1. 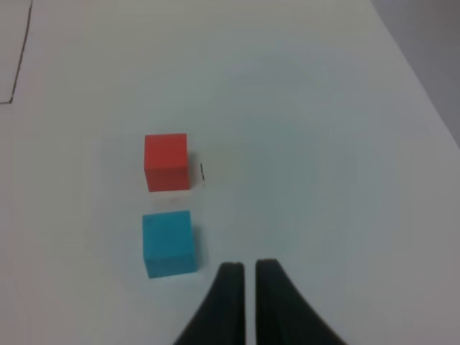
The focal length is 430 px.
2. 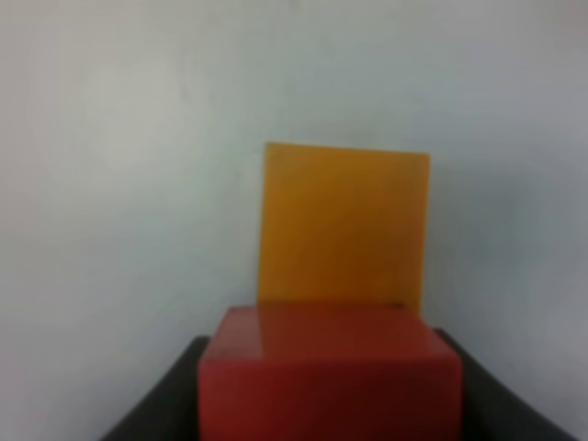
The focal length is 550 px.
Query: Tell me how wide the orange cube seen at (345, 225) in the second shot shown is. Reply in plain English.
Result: About 4 centimetres, judging by the image.
